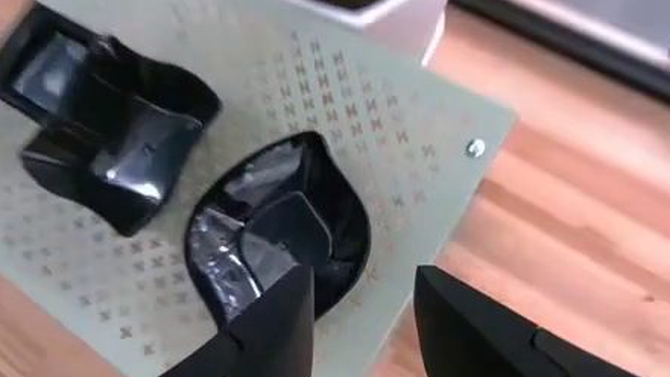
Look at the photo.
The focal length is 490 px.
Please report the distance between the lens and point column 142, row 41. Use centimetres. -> 30.9 centimetres
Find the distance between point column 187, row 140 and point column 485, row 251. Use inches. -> 9.8 inches
